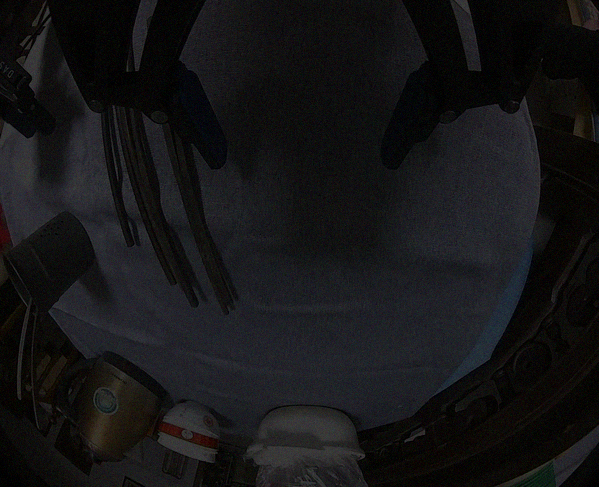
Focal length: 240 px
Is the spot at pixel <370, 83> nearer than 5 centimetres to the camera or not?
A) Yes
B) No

B)

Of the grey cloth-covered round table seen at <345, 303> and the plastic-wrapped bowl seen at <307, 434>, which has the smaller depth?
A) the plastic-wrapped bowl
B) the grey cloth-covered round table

B)

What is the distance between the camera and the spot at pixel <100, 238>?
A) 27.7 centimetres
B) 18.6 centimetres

B)

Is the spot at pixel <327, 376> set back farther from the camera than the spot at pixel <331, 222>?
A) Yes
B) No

A)

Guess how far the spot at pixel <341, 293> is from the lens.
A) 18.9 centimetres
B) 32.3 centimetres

A)

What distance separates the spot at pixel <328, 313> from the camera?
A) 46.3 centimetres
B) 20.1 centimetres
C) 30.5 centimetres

B)

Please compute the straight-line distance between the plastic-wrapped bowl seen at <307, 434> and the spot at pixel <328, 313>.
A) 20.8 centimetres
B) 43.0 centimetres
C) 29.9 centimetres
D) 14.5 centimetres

A)

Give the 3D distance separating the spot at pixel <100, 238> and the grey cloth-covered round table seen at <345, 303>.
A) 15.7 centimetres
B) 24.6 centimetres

B)

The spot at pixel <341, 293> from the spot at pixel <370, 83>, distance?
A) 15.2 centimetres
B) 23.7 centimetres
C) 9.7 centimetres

A)

